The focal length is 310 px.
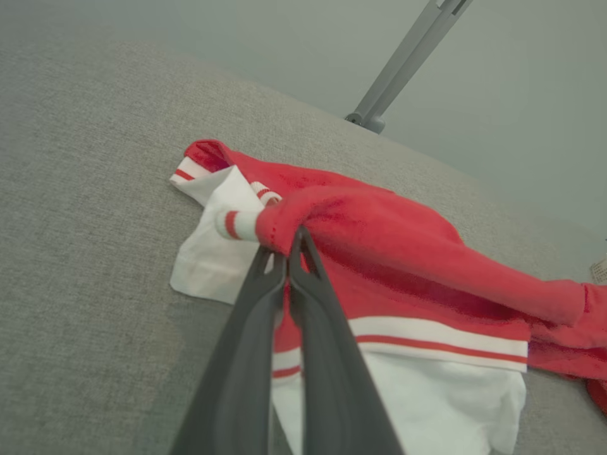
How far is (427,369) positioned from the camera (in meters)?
0.169

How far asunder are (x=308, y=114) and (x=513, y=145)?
0.663 meters

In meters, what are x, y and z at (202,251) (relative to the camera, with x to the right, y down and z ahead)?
(-0.050, 0.012, 0.148)

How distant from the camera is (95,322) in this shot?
12.6 cm

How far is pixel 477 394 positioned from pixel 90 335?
0.198 m

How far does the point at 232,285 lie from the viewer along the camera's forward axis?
0.493ft

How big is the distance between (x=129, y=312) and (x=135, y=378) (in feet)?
0.092

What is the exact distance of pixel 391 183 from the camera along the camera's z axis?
0.294 meters

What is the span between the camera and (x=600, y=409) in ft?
0.815

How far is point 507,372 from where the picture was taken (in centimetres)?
17.8

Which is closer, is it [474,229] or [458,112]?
[474,229]

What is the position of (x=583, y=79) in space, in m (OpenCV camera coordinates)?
(0.561, -0.296, 0.628)

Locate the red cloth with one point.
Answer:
(379, 241)

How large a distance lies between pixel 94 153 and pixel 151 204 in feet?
0.158

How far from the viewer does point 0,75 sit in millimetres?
172

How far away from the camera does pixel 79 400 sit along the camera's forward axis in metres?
0.111

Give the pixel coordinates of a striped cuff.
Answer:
(235, 225)

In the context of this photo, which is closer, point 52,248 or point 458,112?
point 52,248

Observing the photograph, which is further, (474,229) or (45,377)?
(474,229)
